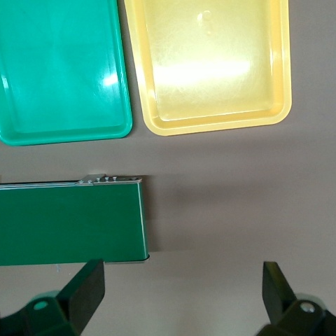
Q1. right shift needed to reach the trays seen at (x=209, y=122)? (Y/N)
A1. Y

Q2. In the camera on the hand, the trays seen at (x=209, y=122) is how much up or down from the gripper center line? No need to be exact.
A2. 10 cm up

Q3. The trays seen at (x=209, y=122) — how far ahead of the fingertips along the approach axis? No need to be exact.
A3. approx. 34 cm

